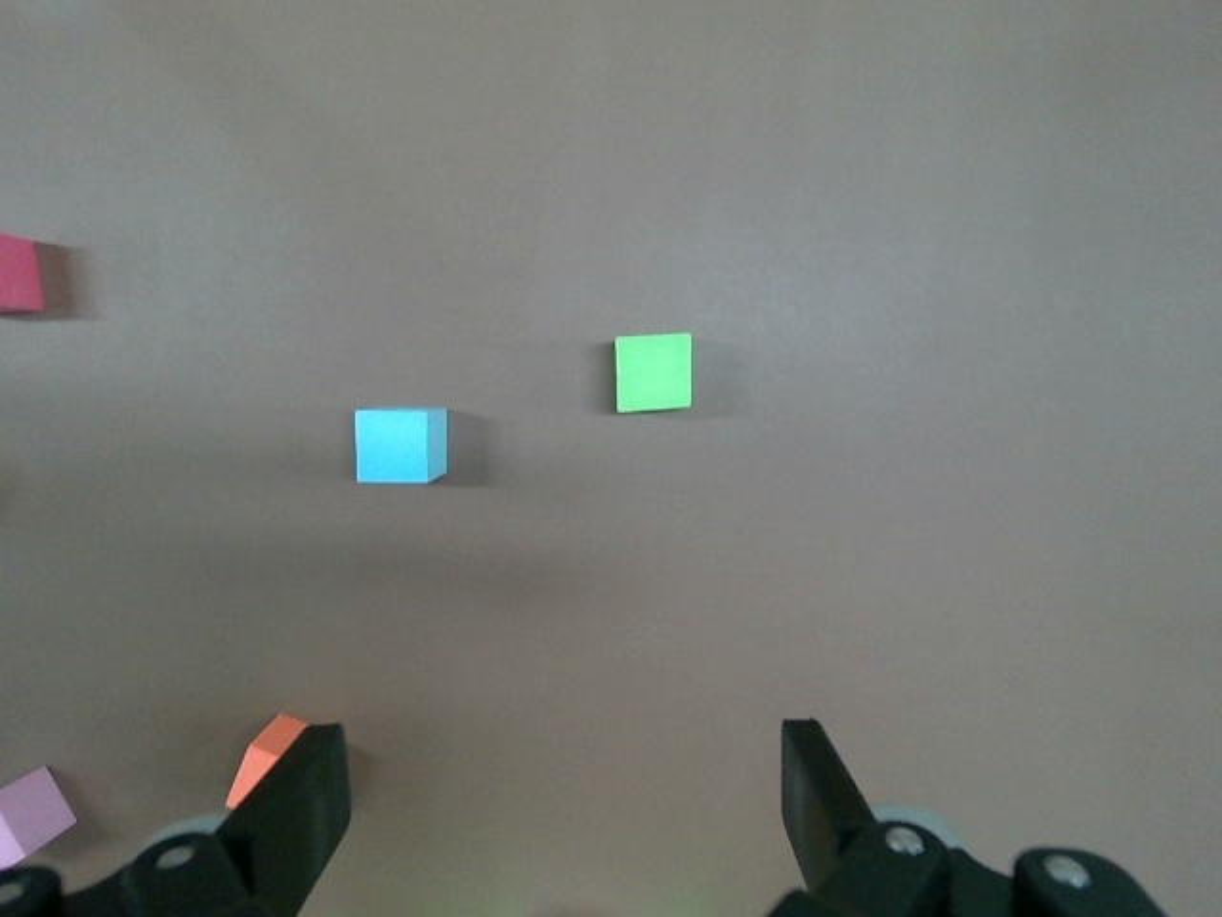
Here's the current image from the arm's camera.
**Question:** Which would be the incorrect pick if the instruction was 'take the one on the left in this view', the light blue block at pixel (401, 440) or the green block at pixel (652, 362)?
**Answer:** the green block

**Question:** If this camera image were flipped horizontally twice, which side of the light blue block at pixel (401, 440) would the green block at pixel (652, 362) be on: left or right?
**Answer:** right

